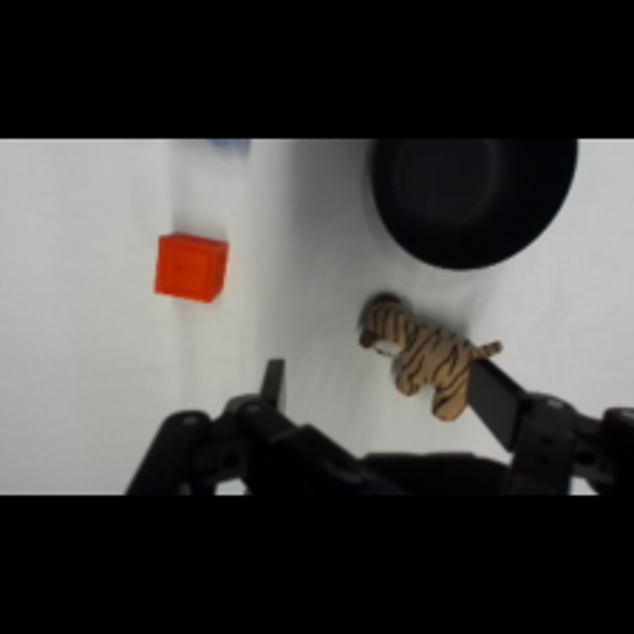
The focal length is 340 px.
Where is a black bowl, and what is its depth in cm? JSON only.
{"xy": [474, 199], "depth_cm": 35.7}
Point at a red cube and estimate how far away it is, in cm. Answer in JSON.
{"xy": [191, 267], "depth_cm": 32.7}
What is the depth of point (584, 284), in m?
0.39
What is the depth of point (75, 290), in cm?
38.4
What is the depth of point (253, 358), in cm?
41.0
